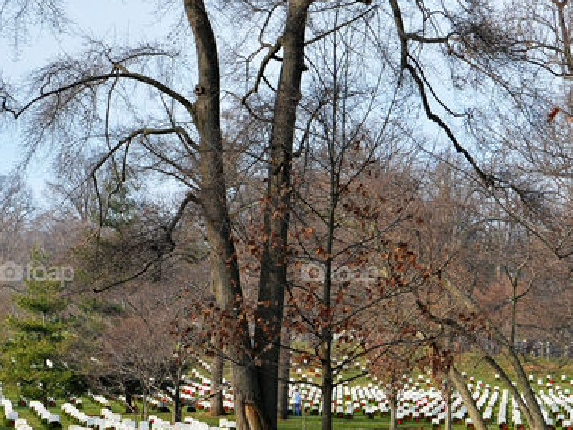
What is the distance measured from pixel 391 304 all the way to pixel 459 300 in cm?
460

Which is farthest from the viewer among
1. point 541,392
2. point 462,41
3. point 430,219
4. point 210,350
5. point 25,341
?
point 541,392

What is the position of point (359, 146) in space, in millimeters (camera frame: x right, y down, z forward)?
(1046, -969, 16013)

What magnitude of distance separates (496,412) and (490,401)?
2450mm

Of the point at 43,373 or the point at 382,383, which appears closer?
the point at 382,383

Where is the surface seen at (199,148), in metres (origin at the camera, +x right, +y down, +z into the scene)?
(-1.46, -1.12, 18.96)

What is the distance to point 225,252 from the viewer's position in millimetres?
17925

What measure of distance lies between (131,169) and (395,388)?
1257 centimetres

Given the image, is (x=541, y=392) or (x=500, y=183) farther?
(x=541, y=392)

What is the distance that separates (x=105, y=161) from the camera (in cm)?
2066

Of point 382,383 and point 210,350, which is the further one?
point 382,383

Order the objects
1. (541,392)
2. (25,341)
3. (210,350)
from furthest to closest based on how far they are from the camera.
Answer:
(541,392) > (25,341) > (210,350)

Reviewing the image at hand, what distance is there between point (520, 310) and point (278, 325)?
70.9 feet

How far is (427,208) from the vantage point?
28.1 meters

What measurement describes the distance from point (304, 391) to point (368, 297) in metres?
24.7

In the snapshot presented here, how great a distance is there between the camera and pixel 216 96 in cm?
1932

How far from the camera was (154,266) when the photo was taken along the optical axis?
69.8 feet

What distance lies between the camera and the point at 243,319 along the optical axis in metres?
16.2

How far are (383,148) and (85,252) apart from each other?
19.2 feet

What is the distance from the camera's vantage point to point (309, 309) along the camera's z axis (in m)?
15.2

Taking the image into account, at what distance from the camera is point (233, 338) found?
1618 cm

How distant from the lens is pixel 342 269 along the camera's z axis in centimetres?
1746

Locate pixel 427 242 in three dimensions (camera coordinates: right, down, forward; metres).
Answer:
(3.46, 0.67, 27.16)
